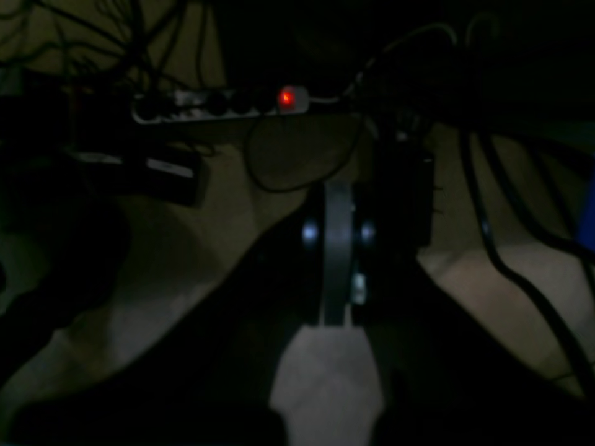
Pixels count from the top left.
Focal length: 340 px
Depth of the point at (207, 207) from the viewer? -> ~79.6 cm
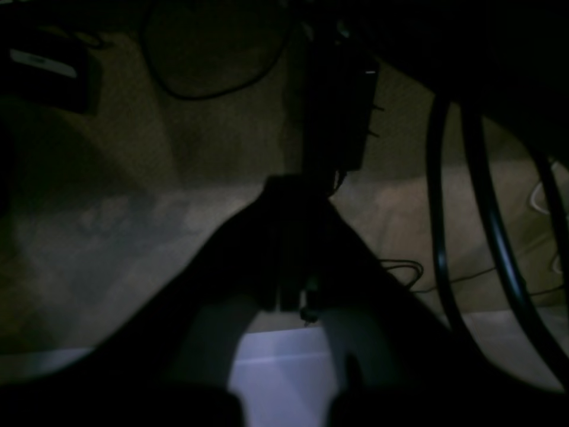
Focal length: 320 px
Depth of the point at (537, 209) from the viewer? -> ~99.7 cm
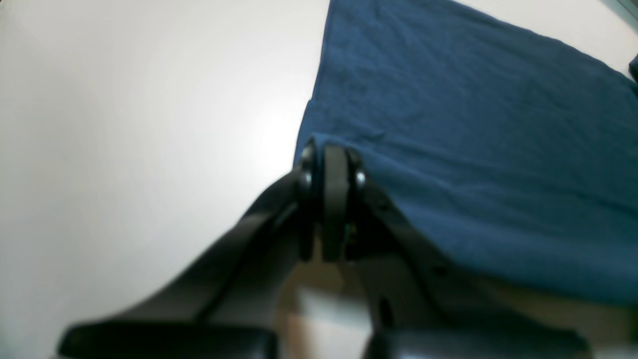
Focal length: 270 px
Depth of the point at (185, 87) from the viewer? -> ~20.5 cm
